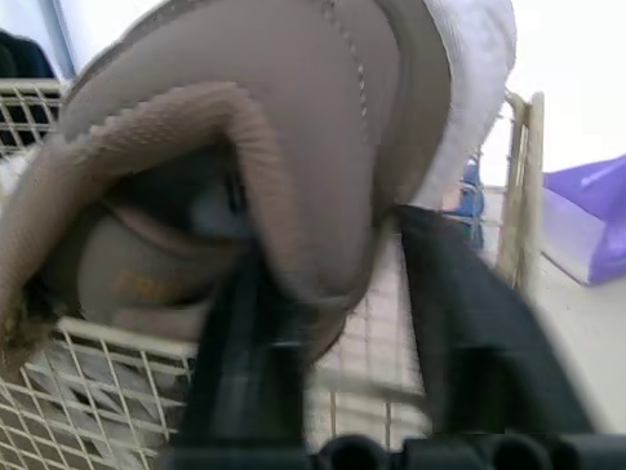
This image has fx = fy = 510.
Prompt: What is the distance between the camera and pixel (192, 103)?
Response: 64 millimeters

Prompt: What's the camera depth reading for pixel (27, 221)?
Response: 76 millimeters

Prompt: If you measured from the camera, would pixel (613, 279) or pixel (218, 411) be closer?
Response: pixel (218, 411)

